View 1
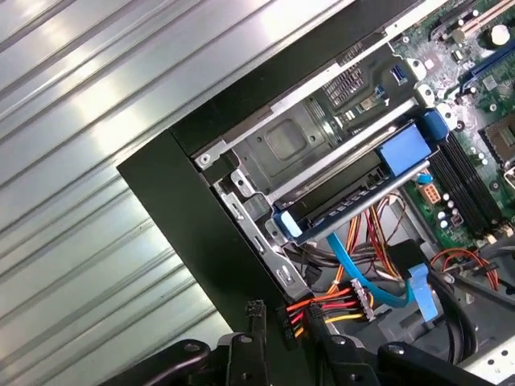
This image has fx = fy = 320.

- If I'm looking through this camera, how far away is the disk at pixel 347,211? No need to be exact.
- 199 mm.
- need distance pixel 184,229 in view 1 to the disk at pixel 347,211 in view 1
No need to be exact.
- 101 mm.
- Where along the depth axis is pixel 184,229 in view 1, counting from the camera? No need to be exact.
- 173 mm.
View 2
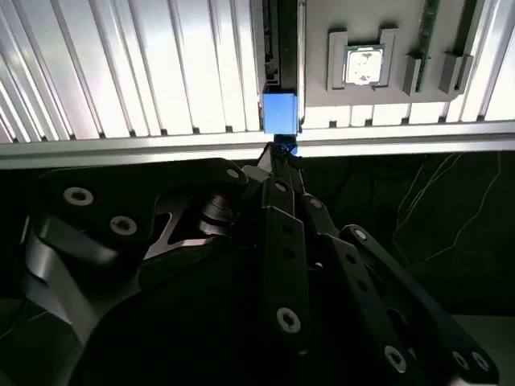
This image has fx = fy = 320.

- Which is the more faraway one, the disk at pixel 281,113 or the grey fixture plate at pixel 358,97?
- The grey fixture plate.
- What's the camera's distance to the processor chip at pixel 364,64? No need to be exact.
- 304 mm.
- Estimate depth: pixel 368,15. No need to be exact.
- 290 mm.
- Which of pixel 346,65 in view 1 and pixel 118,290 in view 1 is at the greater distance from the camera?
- Pixel 118,290 in view 1.
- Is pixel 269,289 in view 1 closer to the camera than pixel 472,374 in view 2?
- No.
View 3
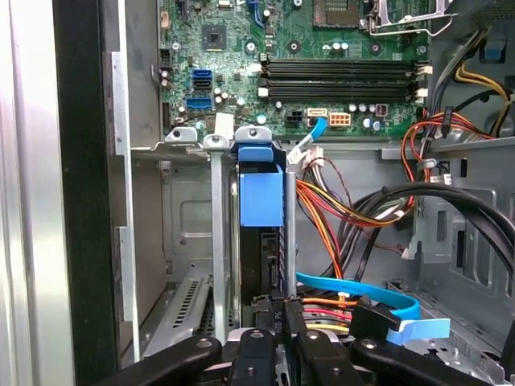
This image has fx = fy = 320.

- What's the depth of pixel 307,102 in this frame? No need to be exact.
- 289 mm.
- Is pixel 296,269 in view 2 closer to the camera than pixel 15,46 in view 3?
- Yes.
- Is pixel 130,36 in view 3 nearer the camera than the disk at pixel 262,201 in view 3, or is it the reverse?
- The disk at pixel 262,201 in view 3.
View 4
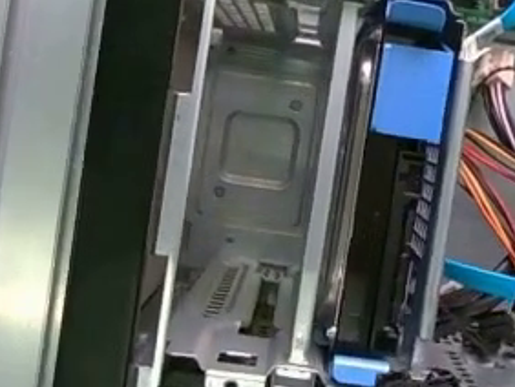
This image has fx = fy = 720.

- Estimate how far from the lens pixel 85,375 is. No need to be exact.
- 201 mm.
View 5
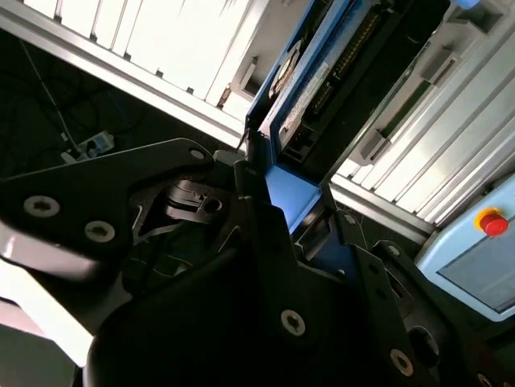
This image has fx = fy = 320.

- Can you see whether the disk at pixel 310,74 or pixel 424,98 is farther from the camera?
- Pixel 424,98.
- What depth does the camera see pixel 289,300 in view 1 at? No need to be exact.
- 179 mm.
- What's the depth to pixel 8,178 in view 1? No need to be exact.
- 337 mm.
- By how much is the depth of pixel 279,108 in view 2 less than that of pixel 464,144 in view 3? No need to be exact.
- 45 mm.
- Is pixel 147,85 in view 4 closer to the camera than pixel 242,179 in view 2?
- No.
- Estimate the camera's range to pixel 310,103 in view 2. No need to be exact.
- 342 mm.
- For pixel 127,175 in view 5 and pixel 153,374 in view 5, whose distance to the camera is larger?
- Pixel 127,175 in view 5.
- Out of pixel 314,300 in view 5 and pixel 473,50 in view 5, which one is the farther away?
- Pixel 473,50 in view 5.
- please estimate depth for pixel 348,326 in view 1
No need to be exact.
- 348 mm.
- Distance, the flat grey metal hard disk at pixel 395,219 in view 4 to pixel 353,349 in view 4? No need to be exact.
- 40 mm.
